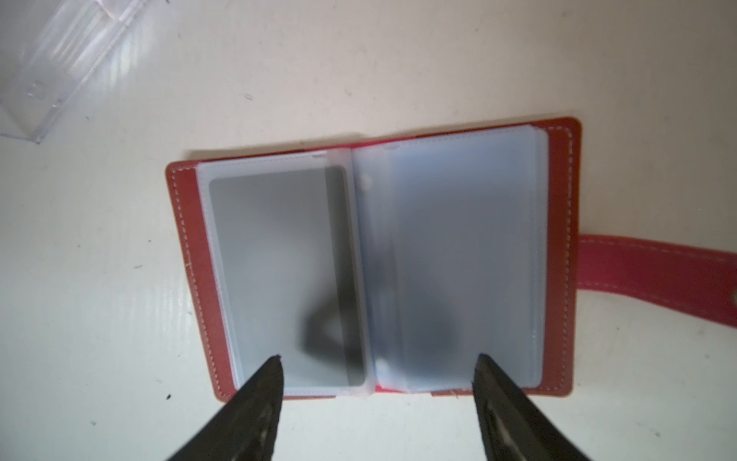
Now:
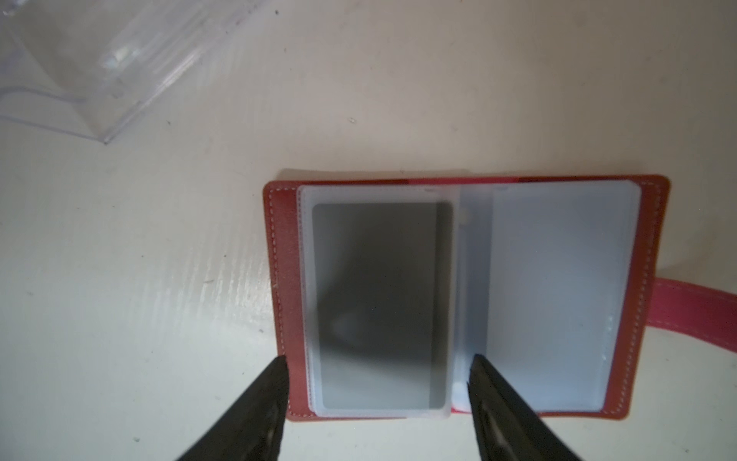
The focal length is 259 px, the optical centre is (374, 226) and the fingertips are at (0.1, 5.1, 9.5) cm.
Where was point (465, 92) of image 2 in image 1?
[355, 54]
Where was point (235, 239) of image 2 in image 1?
[156, 223]
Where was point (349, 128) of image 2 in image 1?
[246, 105]
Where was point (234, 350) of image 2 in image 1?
[168, 333]
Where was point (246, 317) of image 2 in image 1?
[175, 299]
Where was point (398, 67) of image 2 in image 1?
[287, 38]
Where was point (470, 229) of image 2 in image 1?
[372, 195]
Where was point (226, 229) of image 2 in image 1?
[145, 214]
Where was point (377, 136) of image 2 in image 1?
[273, 109]
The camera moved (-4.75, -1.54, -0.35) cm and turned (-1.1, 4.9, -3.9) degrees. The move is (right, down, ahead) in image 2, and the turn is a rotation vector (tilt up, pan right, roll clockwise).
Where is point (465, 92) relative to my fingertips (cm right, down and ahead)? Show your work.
Match in image 1: (355, 54)
Lens distortion: small
Without the rotation = (355, 54) rotated by (1.1, -4.9, 3.9) degrees = (344, 44)
Parallax in x = 344 - 465 = -121 px
Pixels from centre = 344 - 374 = -30 px
Depth = (focal length * move right - pixels from centre * move ahead) / parallax = (259 * (-4.75) - (-30) * (-0.35)) / (-121) = (-1230.25 - 10.5) / (-121) = -1240.75 / (-121) = 10.3 cm
Right of the camera: about 3.6 cm
Down from the camera: about -4.9 cm
From the fingertips = (right, down, depth) - fingertips = (3.6, -4.9, 10.3) - (0.1, 5.1, 9.5) = (3.5, -10.0, 0.8) cm
Would the fingertips close on that exact spot? no
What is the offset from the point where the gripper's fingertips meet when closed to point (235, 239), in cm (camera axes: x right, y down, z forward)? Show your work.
Match in image 1: (156, 223)
Lens distortion: small
Without the rotation = (156, 223) rotated by (1.1, -4.9, 3.9) degrees = (116, 201)
Parallax in x = 116 - 235 = -119 px
Pixels from centre = 116 - 374 = -258 px
Depth = (focal length * move right - pixels from centre * move ahead) / parallax = (259 * (-4.75) - (-258) * (-0.35)) / (-119) = (-1230.25 - 90.3) / (-119) = -1320.55 / (-119) = 11.1 cm
Right of the camera = (x - centre x) * depth / focal length = (235 - 374) * 11.1 / 259 = -6.0 cm
Down from the camera = (y - centre y) * depth / focal length = (239 - 226) * 11.1 / 259 = 0.6 cm
From the fingertips = (right, down, depth) - fingertips = (-6.0, 0.6, 11.1) - (0.1, 5.1, 9.5) = (-6.1, -4.5, 1.6) cm
Would the fingertips close on that exact spot? no
